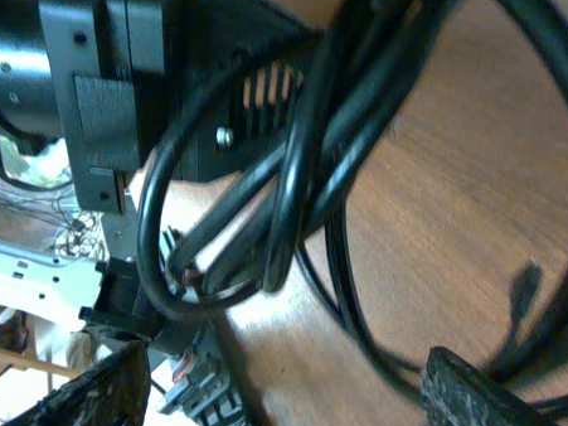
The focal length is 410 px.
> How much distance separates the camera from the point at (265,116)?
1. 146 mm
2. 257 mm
1
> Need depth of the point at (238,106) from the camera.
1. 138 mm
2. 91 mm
1
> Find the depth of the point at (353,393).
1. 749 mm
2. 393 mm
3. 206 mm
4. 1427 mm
2
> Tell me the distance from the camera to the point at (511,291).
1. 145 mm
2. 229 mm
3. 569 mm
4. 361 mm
4
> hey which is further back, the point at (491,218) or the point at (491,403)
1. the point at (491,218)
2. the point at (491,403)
1
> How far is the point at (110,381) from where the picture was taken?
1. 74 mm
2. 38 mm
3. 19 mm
1
